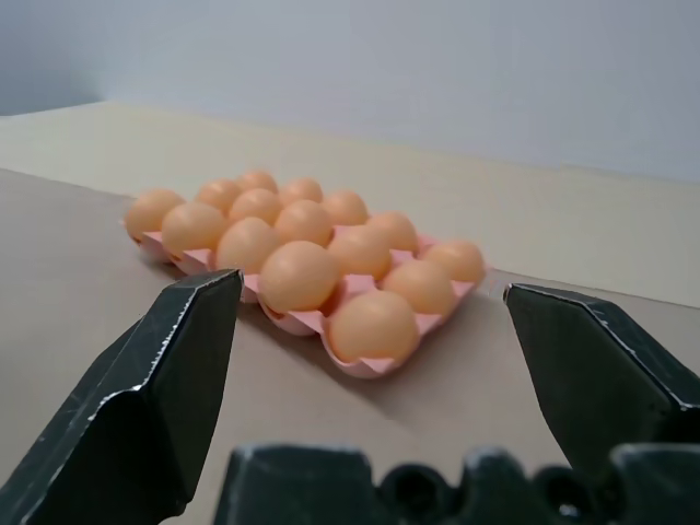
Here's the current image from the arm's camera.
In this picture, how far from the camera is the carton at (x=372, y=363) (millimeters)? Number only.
199
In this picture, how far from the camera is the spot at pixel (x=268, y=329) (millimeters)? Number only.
257
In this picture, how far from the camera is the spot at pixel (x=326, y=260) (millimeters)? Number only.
233
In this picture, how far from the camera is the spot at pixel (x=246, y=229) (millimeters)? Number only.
262
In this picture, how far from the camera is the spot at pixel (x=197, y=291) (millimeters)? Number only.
75
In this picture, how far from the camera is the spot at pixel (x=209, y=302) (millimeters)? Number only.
77
